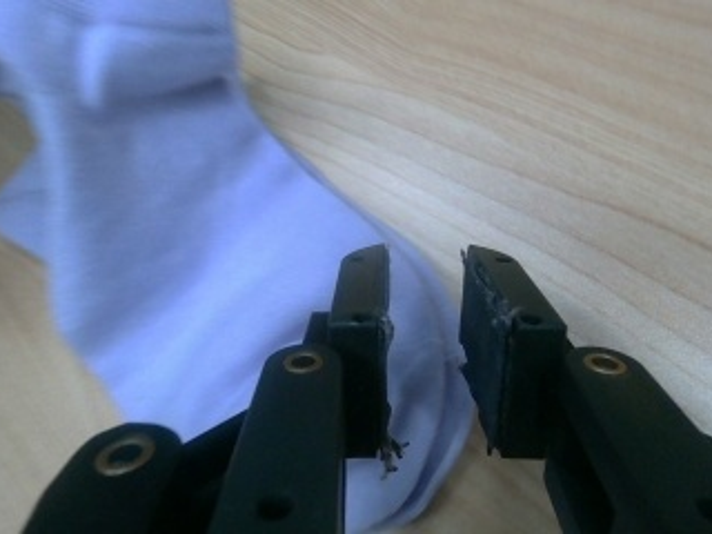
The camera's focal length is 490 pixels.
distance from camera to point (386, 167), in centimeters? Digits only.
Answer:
15.4
